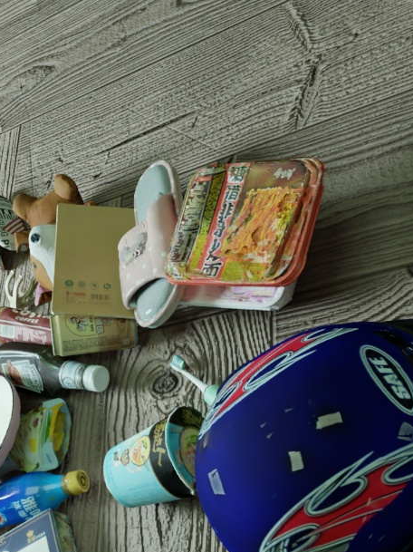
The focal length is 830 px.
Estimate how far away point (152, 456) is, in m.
0.942
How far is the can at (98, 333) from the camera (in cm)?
114.3
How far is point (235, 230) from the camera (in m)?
0.948
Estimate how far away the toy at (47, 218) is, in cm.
126.8
